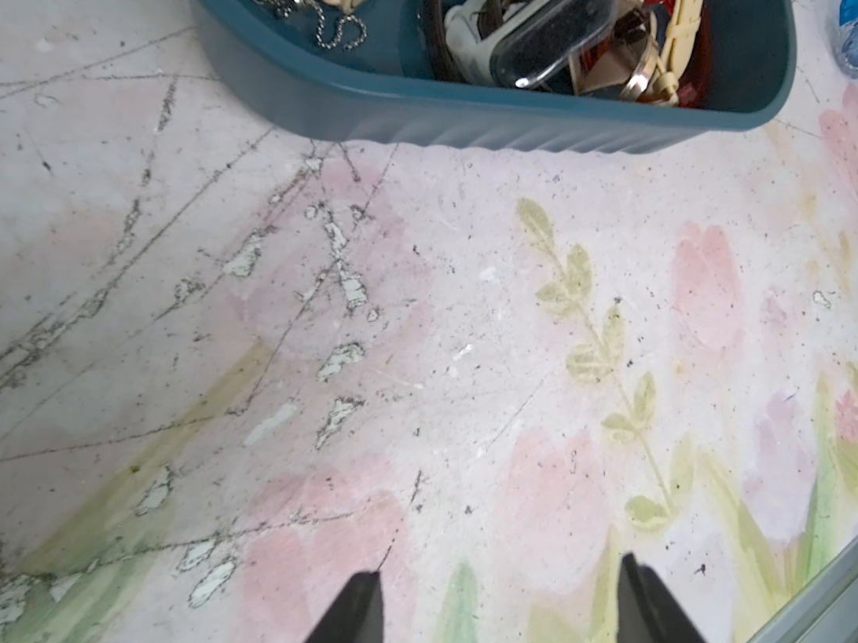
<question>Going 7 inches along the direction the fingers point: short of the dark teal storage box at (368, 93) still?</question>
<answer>no</answer>
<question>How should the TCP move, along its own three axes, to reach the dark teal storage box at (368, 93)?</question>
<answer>In the tool frame, the offset from the fingertips to the dark teal storage box at (368, 93) is 3.5 centimeters to the left, 7.1 centimeters up and 8.4 centimeters forward.</answer>
